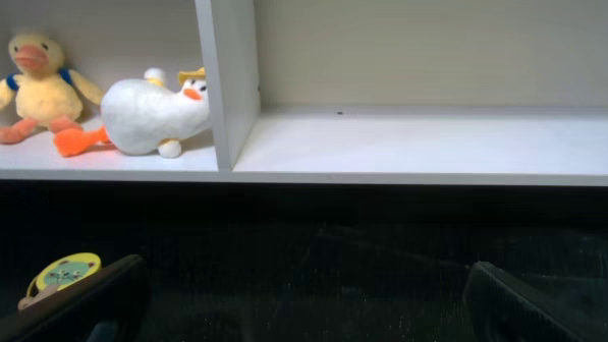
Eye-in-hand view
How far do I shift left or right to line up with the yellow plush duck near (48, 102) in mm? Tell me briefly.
Probably 313 mm to the left.
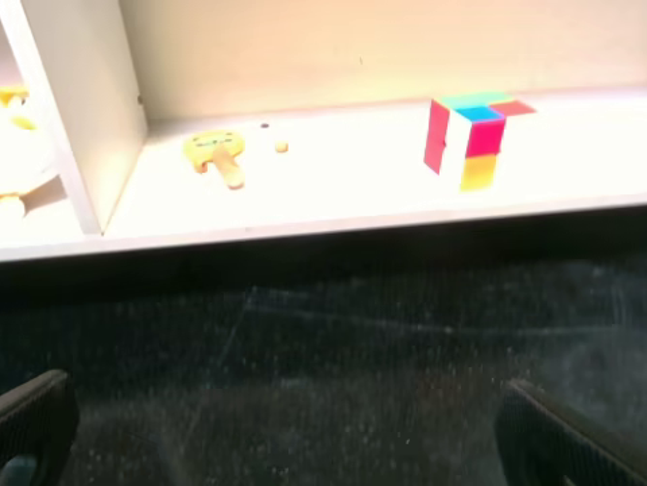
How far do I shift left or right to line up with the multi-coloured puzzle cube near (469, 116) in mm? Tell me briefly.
Probably 109 mm to the right.
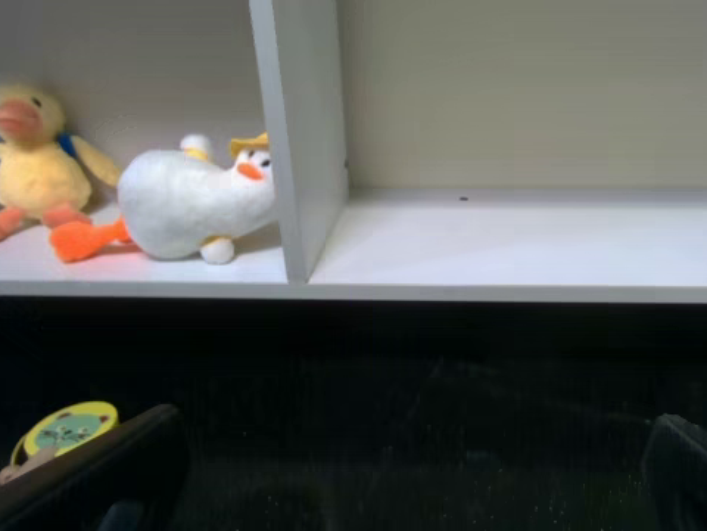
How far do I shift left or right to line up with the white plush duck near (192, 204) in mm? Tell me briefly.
Probably 158 mm to the left.
